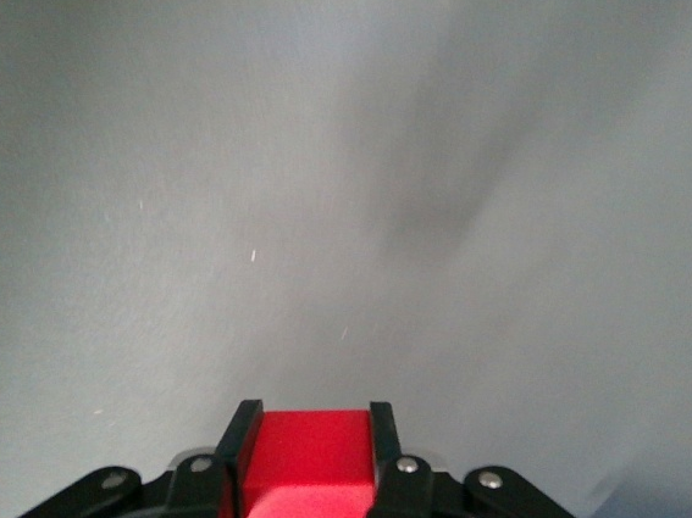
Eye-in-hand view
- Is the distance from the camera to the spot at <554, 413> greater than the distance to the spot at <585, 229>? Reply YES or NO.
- YES
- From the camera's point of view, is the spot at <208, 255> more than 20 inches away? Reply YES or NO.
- NO
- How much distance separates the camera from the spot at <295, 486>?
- 4.8 inches
